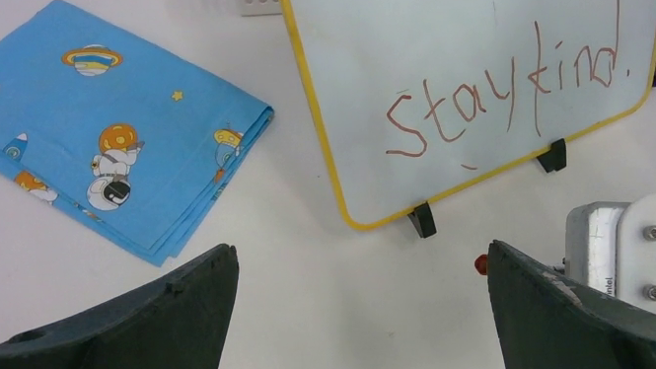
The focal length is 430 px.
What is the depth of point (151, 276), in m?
0.361
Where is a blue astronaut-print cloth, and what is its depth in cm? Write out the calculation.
Position in the image: (120, 133)
Opposite edges: (49, 203), (141, 39)
Size in the image = sqrt((141 - 49)**2 + (203 - 39)**2) = 188 px
True size ~ 19.1 cm
Distance from the camera = focal length * true size / size in the image = 430 * 19.1 / 188 = 43.7 cm
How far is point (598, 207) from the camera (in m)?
0.146
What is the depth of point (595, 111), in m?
0.413
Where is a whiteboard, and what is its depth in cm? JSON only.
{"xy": [472, 60], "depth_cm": 32.9}
